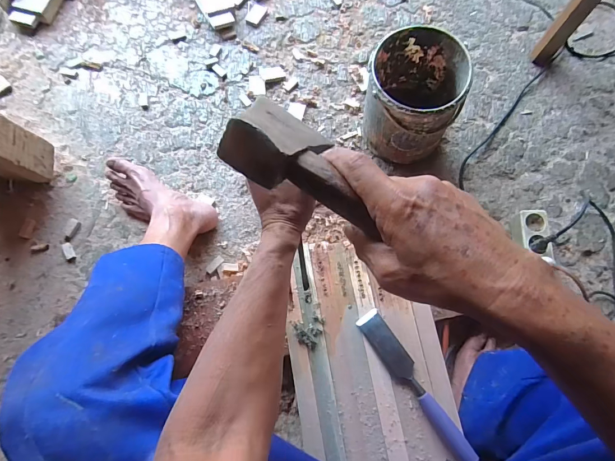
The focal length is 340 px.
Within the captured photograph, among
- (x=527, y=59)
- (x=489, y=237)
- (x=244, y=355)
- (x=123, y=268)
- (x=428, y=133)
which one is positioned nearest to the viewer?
(x=489, y=237)

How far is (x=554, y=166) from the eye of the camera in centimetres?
71.4

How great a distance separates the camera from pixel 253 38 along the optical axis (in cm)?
85.5

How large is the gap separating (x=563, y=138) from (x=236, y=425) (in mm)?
859

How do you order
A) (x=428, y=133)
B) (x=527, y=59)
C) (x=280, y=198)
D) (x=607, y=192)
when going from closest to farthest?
(x=280, y=198)
(x=428, y=133)
(x=607, y=192)
(x=527, y=59)

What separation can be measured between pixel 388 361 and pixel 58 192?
739mm

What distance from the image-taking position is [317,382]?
49.7cm

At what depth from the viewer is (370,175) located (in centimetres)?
22.4

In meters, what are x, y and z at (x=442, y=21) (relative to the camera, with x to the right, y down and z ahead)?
(0.335, -0.515, 0.841)

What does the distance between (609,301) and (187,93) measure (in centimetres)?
99.9

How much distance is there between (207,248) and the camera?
0.703 metres

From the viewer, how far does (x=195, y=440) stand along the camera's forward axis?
245 mm

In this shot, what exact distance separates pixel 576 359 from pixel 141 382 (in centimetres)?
38.5

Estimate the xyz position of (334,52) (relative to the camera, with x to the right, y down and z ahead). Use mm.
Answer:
(69, -433, 840)

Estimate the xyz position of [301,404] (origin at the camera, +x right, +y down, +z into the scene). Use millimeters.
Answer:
(-9, 258, 492)

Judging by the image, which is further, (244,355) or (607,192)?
(607,192)

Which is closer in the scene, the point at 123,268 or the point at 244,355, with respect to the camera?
the point at 244,355

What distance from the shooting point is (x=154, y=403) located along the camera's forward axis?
337 millimetres

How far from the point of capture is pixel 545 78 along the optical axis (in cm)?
77.7

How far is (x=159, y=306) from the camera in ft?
1.527

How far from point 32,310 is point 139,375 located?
454 mm

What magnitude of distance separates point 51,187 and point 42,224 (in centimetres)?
8.2

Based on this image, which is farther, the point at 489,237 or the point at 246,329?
the point at 246,329
